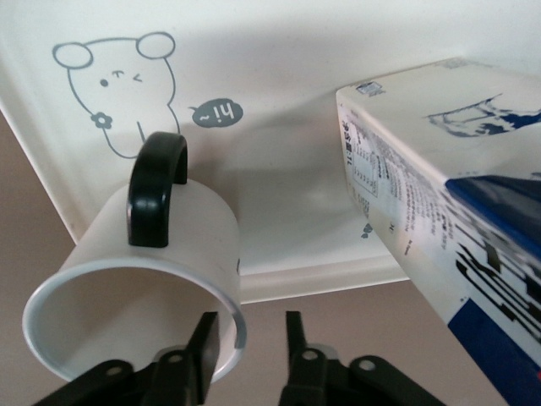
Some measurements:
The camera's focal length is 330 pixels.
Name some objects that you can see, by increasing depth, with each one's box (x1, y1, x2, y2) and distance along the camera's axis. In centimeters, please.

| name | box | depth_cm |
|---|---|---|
| white and blue box | [336, 58, 541, 405] | 10.3 |
| white mug | [23, 133, 246, 381] | 12.5 |
| white tray | [0, 0, 541, 301] | 17.6 |

